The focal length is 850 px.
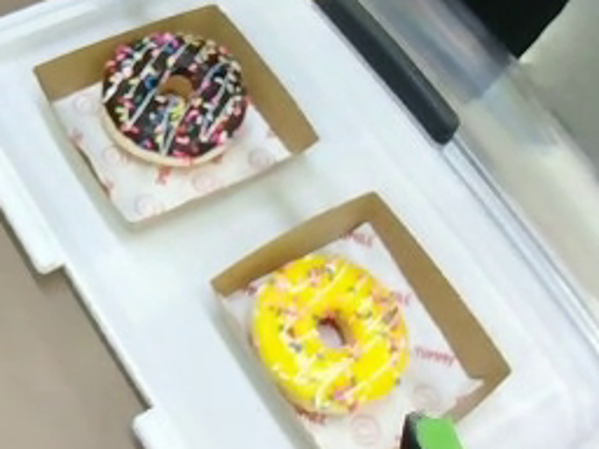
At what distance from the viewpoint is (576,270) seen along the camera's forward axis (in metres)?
0.36

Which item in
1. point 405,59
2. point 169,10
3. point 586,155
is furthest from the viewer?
point 169,10

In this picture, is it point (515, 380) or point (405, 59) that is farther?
point (515, 380)

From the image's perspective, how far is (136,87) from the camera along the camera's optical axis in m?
0.52

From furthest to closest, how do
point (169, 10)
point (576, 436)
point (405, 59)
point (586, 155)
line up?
1. point (169, 10)
2. point (576, 436)
3. point (586, 155)
4. point (405, 59)

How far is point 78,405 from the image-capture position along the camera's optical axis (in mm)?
449

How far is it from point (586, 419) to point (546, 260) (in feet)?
0.69

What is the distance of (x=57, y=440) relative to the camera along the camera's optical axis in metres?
0.44

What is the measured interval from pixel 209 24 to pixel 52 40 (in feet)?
0.35

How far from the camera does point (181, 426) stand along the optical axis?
0.45 m

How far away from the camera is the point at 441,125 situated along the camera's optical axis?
0.35 m

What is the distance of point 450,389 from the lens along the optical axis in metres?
0.50

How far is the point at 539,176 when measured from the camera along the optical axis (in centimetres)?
37.6

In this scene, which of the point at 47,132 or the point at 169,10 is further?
the point at 169,10

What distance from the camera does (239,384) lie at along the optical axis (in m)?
0.47

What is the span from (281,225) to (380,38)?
0.19 meters

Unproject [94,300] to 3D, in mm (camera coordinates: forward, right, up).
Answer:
(464, -114, -43)

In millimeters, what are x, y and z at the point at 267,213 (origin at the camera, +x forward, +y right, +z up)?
(532, -20, 7)

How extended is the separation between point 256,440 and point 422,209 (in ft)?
0.65

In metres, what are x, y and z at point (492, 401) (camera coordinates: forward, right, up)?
(0.506, 0.121, -0.107)

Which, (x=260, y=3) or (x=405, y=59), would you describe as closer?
(x=405, y=59)

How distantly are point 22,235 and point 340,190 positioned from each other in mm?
209

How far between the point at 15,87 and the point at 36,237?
11.9cm
